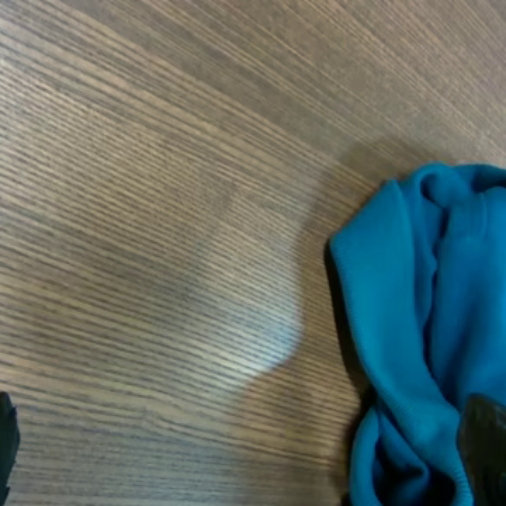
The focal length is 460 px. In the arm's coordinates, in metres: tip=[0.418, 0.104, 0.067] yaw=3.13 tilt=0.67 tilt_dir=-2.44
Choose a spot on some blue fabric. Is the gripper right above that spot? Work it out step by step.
Blue fabric: pixel (467, 328)
Where the gripper would land: (122, 338)
Error right in the image: about 0.146 m
Error up in the image: about -0.003 m
Image right, in the arm's axes = (cos(yaw), sin(yaw)) = (cos(3.13), sin(3.13)) = (-1.000, 0.012)
Image up, in the arm's axes = (-sin(yaw), cos(yaw)) = (-0.012, -1.000)
Move = error right * image right + error up * image up = 0.146 * (-1.000, 0.012) + (-0.003) * (-0.012, -1.000) = (-0.146, 0.005) m
New position = tip + move = (0.418, 0.104) + (-0.146, 0.005) = (0.272, 0.109) m
Length of the move = sqrt((-0.146)^2 + 0.005^2) = 0.146 m
Lined up (within 0.02 m)? 0.146 >= 0.02, so no
